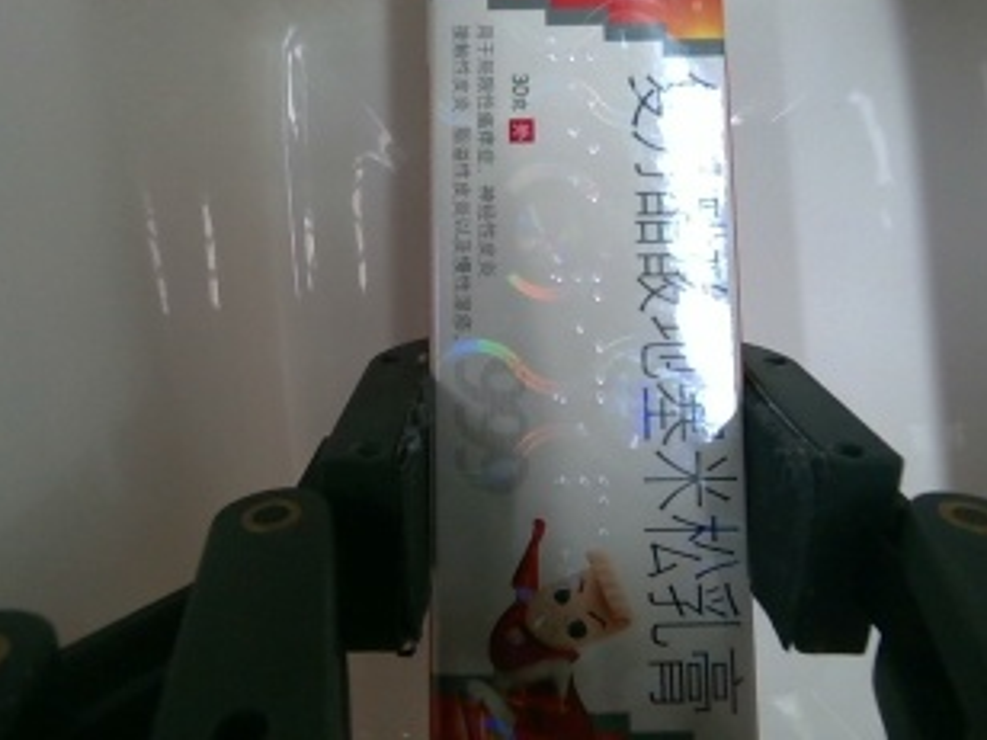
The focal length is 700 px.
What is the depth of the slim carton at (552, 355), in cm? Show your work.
Actual size ≈ 3.8 cm
Edges: (434, 357), (735, 354)
Size in pixels = √((735 − 434)² + (357 − 354)²) = 301 px
Depth = focal length × actual size ÷ size in pixels = 700 × 3.8 ÷ 301 = 8.8 cm
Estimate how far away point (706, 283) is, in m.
0.089
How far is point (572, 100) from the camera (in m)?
0.091
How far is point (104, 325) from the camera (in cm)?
14.3
